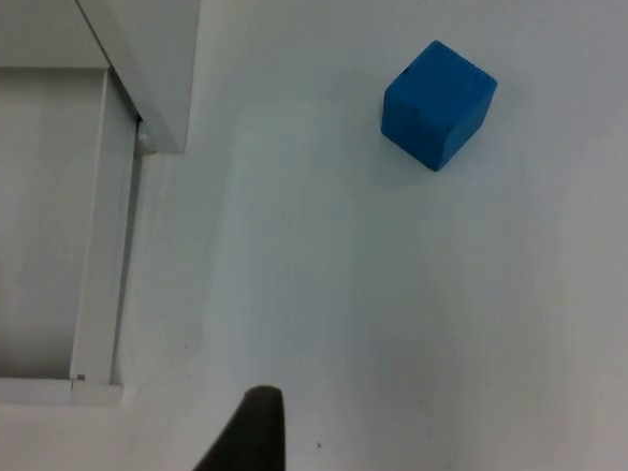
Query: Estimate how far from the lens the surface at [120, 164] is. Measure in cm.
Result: 41.7
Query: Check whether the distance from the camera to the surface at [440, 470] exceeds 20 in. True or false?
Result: false
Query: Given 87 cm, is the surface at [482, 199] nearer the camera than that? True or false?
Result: true
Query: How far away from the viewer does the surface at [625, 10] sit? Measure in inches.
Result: 19.2
